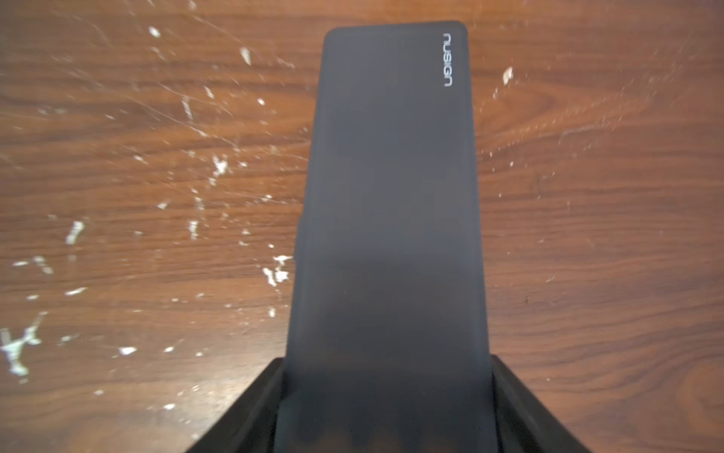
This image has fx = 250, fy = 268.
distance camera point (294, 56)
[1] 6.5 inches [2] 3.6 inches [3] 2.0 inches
1
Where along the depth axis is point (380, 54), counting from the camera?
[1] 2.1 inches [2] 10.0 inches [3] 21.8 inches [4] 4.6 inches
4
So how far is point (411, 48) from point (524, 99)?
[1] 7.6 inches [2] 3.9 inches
2
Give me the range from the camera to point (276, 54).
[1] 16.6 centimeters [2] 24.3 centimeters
1
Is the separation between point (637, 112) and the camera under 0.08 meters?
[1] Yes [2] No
2
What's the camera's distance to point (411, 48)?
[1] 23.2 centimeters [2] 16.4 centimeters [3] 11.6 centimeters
3
